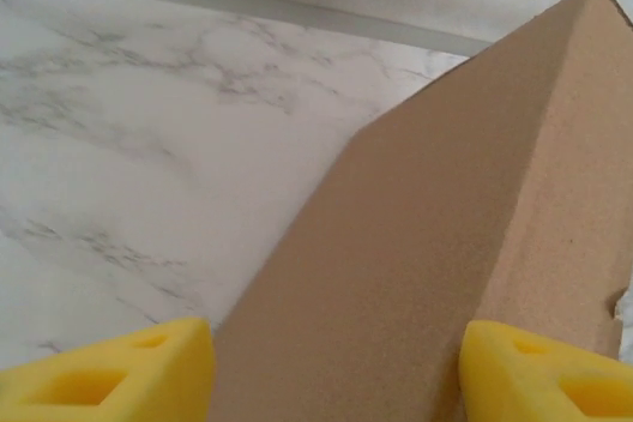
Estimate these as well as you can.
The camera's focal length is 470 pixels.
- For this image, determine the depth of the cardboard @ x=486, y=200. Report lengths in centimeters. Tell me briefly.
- Looks like 12.4 centimetres.
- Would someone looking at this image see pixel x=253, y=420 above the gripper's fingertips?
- No.
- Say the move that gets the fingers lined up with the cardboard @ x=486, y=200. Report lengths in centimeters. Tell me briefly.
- 3.9 centimetres right and 1.1 centimetres up to line up with the cardboard @ x=486, y=200.
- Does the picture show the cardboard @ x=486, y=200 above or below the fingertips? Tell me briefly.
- The cardboard @ x=486, y=200 appears above the fingertips in the picture.
